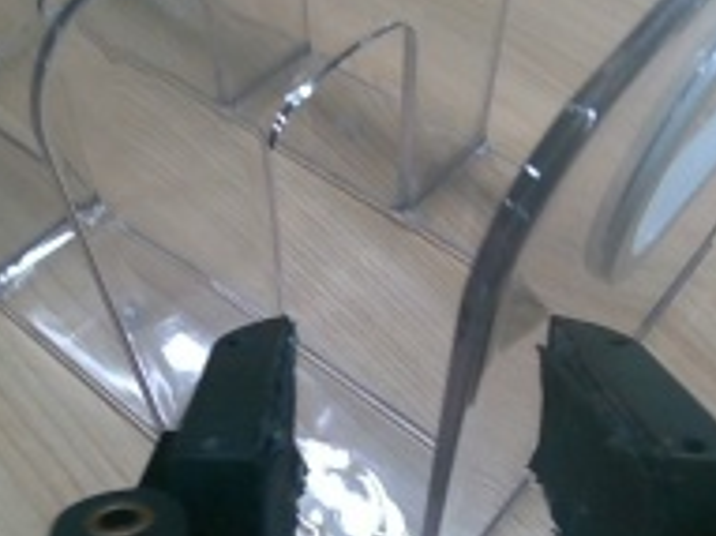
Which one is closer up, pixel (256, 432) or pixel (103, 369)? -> pixel (256, 432)
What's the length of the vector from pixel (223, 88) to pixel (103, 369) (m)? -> around 0.119 meters
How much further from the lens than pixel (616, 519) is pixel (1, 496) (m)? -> around 0.126 meters
